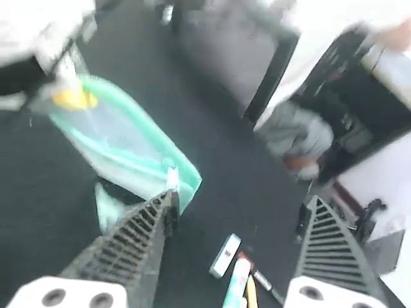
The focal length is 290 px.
Looking through the camera, pixel (19,209) is about 31.9 centimeters away.
The actual distance between pixel (21,179) and pixel (235,26) is close to 49.0 centimeters.
The range offset of pixel (241,23) beyond the eraser at (226,252) is 20.1 centimeters.
The camera sees pixel (48,246) at a depth of 31.3 centimeters.
Relative to the camera, pixel (235,26) sits at a depth of 61.4 centimeters.
In the real scene, pixel (60,165) and pixel (19,209) are separated by 7.0 centimeters, point to point.
